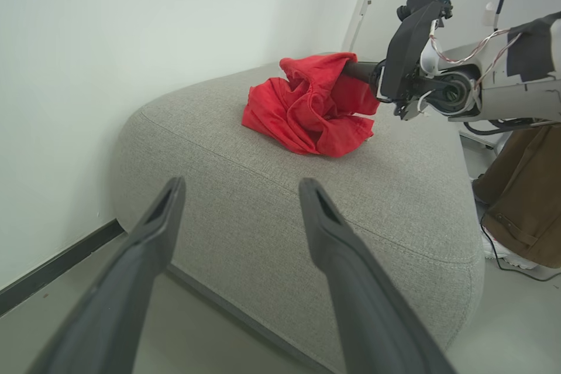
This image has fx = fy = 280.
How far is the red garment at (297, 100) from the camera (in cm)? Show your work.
Physical size ≈ 17.6 cm
Opposite edges: (249, 96), (377, 107)
Size in pixels = √((377 − 249)² + (107 − 96)²) = 128 px
Depth = focal length × physical size / size in pixels = 280 × 17.6 / 128 = 38.5 cm
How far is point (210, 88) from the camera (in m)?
0.508
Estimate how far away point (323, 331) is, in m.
0.371
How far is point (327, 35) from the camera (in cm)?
114.5
